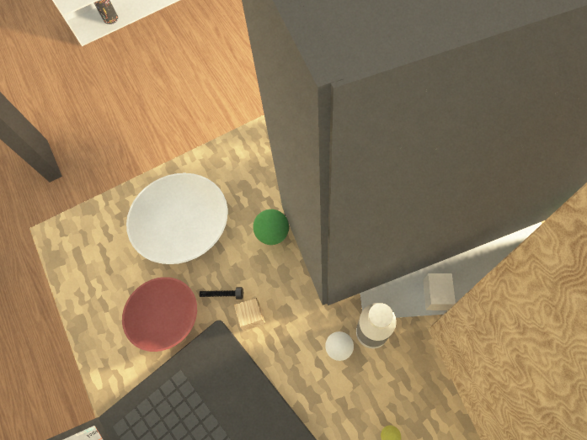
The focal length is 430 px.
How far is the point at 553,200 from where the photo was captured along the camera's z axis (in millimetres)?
593

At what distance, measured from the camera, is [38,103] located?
1.794 meters

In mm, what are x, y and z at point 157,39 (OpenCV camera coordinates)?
(-590, -784, 1914)

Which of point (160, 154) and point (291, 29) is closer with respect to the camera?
point (291, 29)

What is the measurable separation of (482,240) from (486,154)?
0.304 meters

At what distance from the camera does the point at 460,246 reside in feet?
2.046

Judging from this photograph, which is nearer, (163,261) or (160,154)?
(163,261)

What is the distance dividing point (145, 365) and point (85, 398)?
2.728ft

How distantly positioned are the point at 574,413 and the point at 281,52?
351 millimetres

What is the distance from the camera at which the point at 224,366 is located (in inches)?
23.88

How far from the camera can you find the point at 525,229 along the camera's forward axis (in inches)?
26.63

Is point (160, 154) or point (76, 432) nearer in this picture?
point (76, 432)

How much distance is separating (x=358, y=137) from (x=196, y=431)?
477mm

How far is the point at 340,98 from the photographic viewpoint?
24.0cm

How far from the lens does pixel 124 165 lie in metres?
1.637

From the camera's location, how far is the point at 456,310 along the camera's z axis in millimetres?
490

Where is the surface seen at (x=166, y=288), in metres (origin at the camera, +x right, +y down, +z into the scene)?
(-0.193, 0.104, 0.661)
